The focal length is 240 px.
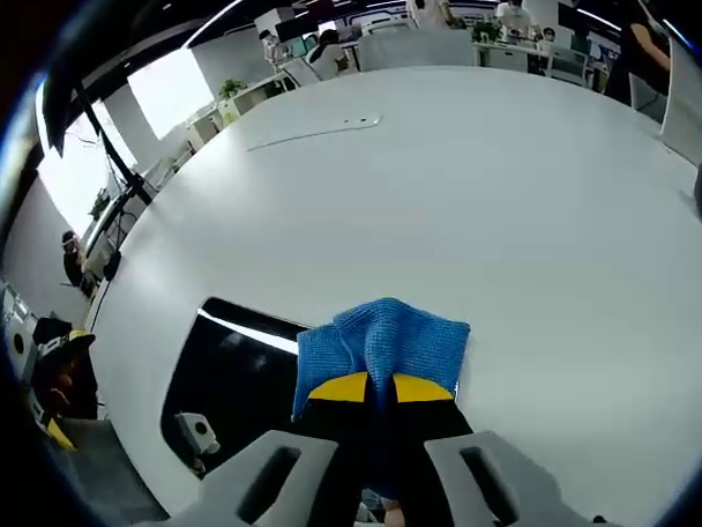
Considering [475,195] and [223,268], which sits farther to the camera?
[223,268]

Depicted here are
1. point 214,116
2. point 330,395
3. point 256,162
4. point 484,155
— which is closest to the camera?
point 330,395

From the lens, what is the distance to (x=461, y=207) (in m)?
0.19

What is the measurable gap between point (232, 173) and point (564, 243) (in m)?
0.50

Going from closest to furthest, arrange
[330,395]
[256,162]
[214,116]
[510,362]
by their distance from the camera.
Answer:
[330,395] → [510,362] → [256,162] → [214,116]

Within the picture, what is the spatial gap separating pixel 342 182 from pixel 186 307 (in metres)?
0.23

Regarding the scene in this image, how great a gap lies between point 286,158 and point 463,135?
0.873 ft

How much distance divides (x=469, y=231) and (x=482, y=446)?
16.1 centimetres

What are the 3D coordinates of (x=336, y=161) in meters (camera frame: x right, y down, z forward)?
(-0.020, -0.134, 0.299)

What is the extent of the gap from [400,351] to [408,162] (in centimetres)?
21.9

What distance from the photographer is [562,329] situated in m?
0.11

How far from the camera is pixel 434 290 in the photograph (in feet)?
0.51

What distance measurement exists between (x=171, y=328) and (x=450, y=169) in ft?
1.17

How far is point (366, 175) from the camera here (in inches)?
10.22

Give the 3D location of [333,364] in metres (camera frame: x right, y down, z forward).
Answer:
(-0.010, 0.053, 0.119)

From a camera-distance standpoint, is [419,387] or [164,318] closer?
[419,387]

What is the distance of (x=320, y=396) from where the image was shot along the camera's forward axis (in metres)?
0.08

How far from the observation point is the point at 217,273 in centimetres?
23.6

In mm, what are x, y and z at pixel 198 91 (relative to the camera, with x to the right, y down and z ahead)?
(-3253, -3530, 3322)

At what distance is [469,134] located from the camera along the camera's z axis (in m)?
0.27

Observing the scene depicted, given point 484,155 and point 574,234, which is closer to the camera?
point 574,234

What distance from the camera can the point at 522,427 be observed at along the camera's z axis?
0.288ft

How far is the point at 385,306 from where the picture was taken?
122 mm
